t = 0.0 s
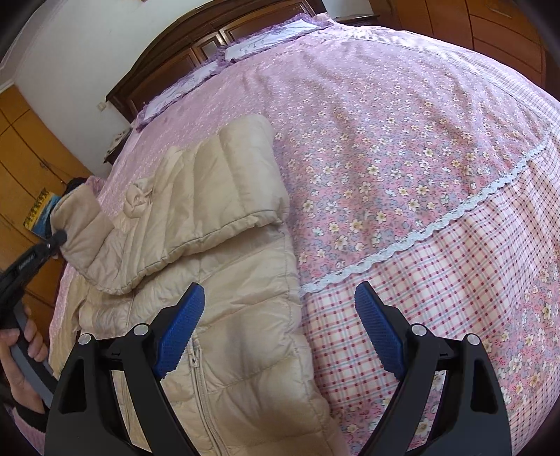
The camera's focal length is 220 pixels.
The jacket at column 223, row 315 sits 141 millimetres from the camera.
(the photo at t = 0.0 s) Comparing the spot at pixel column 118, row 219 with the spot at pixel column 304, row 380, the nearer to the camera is the spot at pixel column 304, row 380.
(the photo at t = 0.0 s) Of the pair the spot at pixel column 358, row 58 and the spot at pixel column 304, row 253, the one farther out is the spot at pixel column 358, row 58.
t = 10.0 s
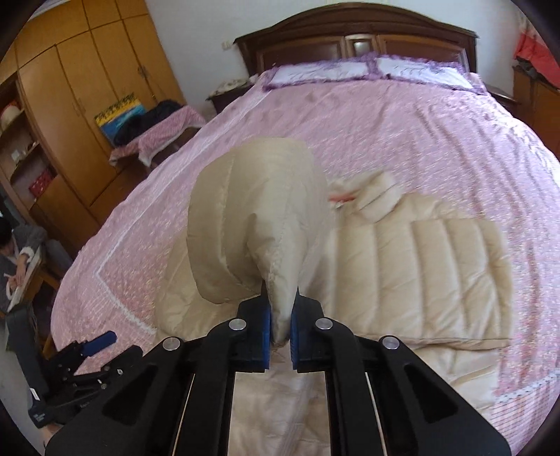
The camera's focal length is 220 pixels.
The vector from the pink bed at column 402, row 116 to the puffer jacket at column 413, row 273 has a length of 578 millimetres.
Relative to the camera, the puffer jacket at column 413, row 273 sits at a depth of 186 millimetres.
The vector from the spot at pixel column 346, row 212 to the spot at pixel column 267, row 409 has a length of 264 millimetres.
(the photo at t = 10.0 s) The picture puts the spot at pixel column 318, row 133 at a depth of 535 millimetres.
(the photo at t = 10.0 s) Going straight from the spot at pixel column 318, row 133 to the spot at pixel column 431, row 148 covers 297 millimetres.
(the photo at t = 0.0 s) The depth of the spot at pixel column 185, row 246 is 170 millimetres.
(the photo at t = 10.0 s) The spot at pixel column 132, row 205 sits 550 millimetres from the camera.
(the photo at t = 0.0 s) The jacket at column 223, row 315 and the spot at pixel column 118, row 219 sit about 368 millimetres from each other.
